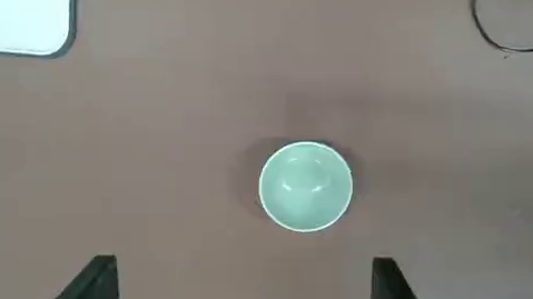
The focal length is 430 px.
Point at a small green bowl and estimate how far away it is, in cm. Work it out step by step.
Position in the image: (306, 177)
Edge pixels: (259, 186), (352, 186)
Size in the image = 352 - 259 = 93 px
Actual size: about 12.1 cm
Depth = focal length * actual size / size in the image = 430 * 12.1 / 93 = 55.9 cm
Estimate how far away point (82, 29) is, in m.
0.582
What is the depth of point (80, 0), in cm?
57.7
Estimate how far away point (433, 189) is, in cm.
61.0
